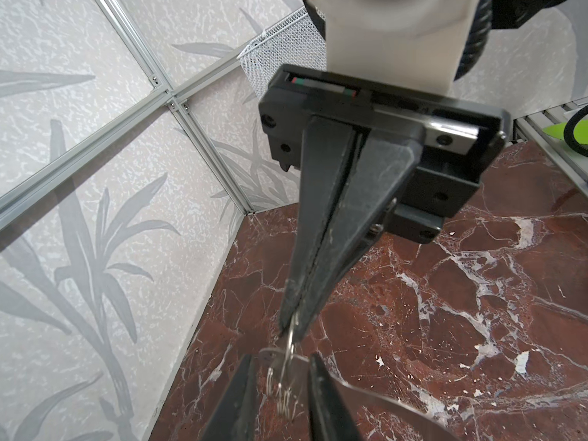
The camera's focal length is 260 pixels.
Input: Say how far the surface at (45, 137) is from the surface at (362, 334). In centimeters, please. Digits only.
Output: 60.9
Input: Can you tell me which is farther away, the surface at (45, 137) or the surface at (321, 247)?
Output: surface at (45, 137)
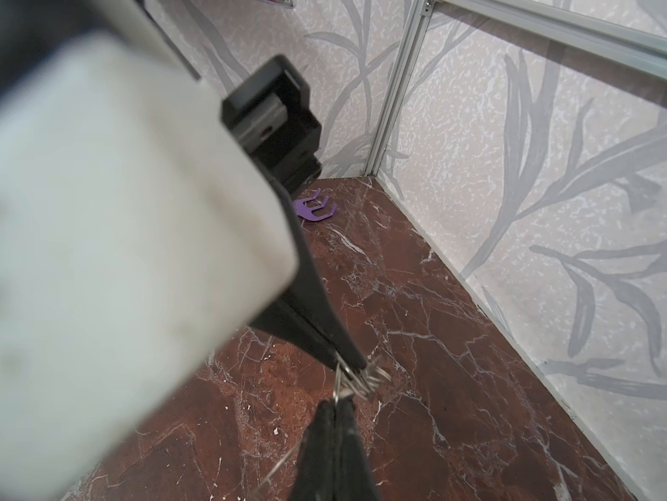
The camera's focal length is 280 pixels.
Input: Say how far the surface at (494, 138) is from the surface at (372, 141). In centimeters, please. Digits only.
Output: 34.1
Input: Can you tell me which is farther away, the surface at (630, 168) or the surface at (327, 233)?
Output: surface at (327, 233)
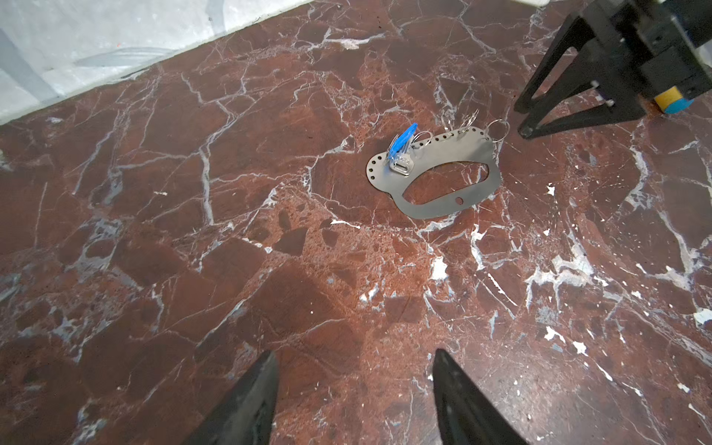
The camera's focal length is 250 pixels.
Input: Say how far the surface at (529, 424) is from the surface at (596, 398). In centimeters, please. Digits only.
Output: 6.0
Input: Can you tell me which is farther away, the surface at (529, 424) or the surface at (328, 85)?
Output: surface at (328, 85)
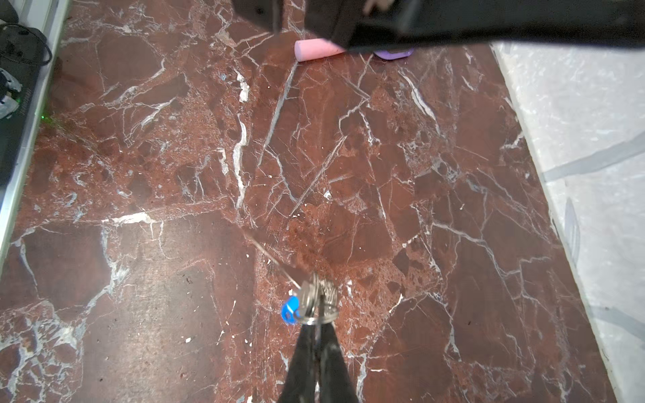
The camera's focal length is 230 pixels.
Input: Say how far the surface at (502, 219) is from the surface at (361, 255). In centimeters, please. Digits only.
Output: 23.0
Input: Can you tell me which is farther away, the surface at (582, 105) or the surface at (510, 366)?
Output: surface at (582, 105)
